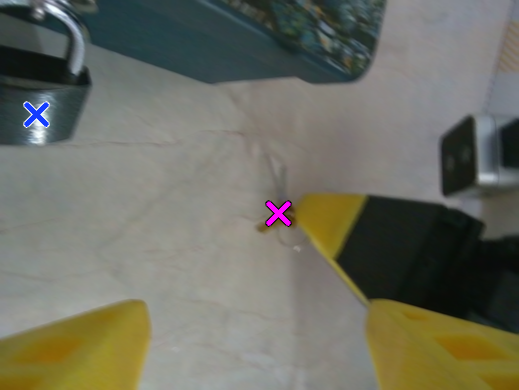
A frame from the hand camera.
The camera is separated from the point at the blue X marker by 8.7 cm.
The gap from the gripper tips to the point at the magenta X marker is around 11.0 cm.
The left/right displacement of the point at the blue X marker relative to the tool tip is 6.1 cm left.
